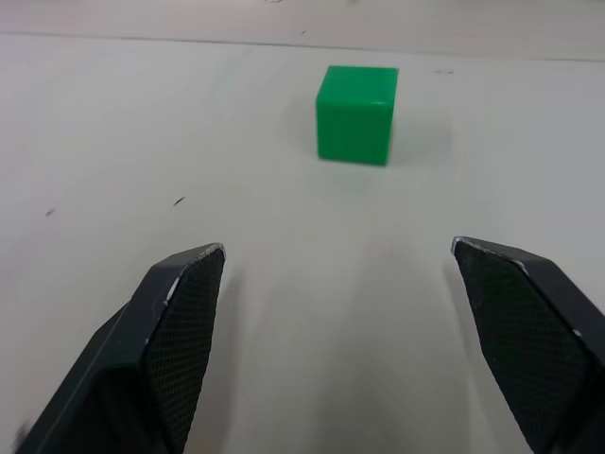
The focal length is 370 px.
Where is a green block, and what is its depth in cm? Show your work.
Pixel: (356, 113)
Endpoints: (348, 161), (359, 66)
Size in the image = √((359 − 348)² + (161 − 66)²) = 96 px
Physical size ≈ 3.9 cm
Distance from the camera = focal length × physical size / size in the image = 370 × 3.9 / 96 = 15.0 cm
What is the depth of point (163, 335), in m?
0.06
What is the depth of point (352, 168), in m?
0.15
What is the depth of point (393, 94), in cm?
13.7
